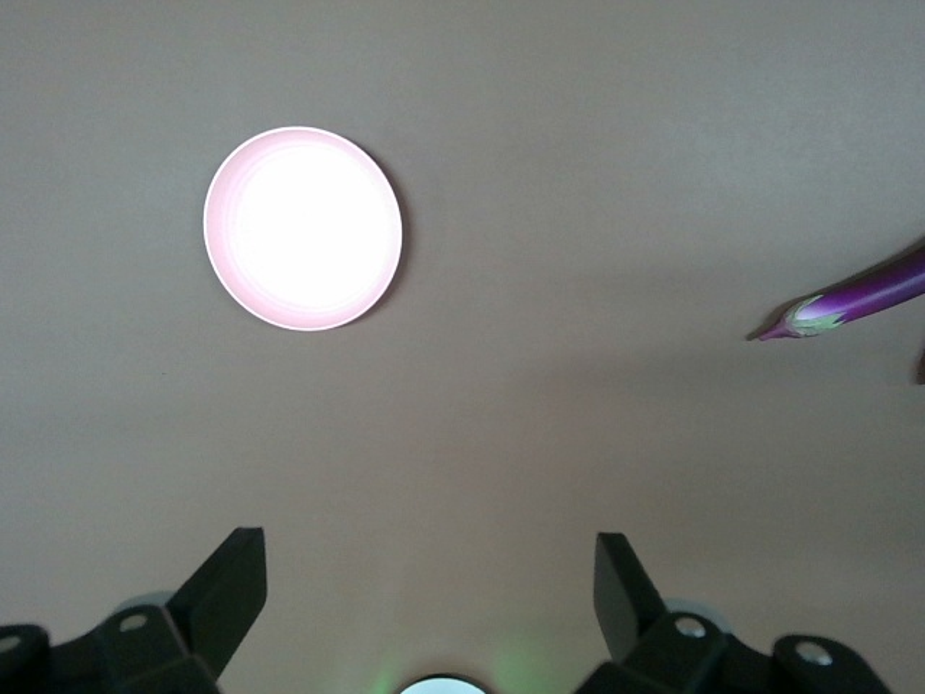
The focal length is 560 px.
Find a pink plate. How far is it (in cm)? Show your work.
Pixel: (299, 217)
Edge pixels: (302, 127), (302, 328)
Size in pixels = 328 - 127 = 201 px
True size ~ 19.7 cm
Distance from the camera = focal length * true size / size in pixels = 560 * 19.7 / 201 = 54.9 cm
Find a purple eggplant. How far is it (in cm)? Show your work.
Pixel: (898, 281)
Edge pixels: (838, 287), (853, 320)
Size in pixels = sqrt((853 - 838)**2 + (320 - 287)**2) = 36 px
True size ~ 3.5 cm
Distance from the camera = focal length * true size / size in pixels = 560 * 3.5 / 36 = 54.4 cm
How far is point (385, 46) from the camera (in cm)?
53.5
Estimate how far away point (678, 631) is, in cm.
10.4
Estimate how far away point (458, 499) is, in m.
0.639
